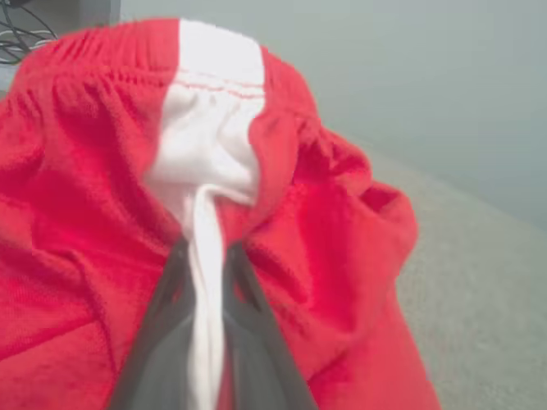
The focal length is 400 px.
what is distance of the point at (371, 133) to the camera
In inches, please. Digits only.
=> 25.6
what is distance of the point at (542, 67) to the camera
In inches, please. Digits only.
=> 20.8
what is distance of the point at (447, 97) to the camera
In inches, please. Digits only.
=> 23.0
